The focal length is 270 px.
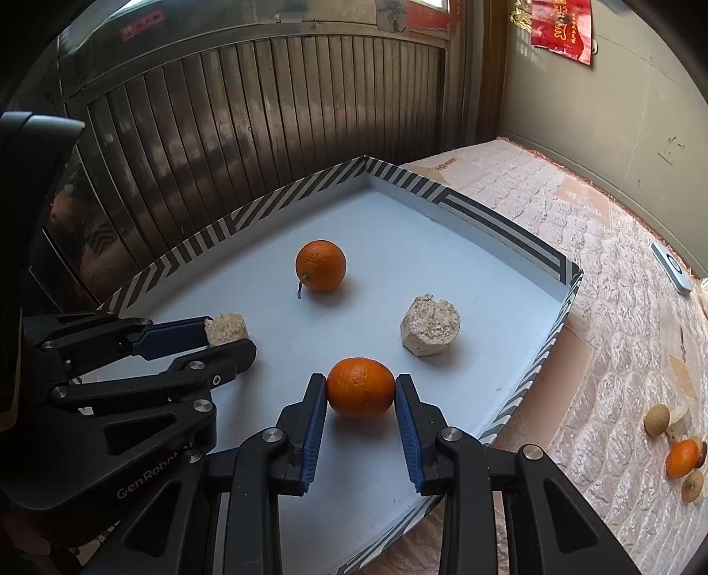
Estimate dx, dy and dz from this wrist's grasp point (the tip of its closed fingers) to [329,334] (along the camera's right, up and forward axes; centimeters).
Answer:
(-1.7, 2.5, 3.2)

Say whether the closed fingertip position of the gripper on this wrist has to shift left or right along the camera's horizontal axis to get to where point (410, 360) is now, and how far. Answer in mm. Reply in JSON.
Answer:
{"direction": "right", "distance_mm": 29}

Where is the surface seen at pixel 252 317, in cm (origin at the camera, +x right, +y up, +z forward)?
(-6.8, -0.2, 17.1)

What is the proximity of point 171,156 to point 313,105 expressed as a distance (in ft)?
0.65

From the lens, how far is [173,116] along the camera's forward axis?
18.1 centimetres

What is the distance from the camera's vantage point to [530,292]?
17.2 cm

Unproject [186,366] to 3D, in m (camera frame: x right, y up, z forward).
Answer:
(-0.072, -0.022, 0.098)

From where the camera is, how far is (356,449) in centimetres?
12.1

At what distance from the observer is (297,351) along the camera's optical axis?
0.15 m

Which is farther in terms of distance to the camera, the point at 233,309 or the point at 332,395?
the point at 233,309

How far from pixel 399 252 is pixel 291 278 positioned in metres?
0.08

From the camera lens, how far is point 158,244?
257mm

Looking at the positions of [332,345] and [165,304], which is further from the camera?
[165,304]

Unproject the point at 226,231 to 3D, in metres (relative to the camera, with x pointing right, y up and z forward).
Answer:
(-0.103, 0.067, 0.194)

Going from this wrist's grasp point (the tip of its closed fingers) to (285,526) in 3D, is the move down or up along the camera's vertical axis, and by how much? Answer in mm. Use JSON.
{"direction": "down", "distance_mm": 64}

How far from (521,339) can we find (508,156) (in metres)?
0.39

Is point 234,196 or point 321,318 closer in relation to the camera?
point 321,318

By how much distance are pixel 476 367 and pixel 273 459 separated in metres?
0.12

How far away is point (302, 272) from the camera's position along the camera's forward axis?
0.537 ft

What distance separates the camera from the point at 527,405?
12.7cm

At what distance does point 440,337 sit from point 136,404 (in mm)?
137

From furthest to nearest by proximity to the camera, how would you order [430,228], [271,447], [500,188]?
[500,188]
[430,228]
[271,447]

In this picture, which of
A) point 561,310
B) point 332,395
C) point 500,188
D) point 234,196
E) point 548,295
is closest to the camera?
point 332,395

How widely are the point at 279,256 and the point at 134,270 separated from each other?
206 millimetres

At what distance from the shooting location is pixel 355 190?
0.848 ft

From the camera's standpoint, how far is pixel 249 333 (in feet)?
0.54

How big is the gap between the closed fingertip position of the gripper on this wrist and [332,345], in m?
0.04
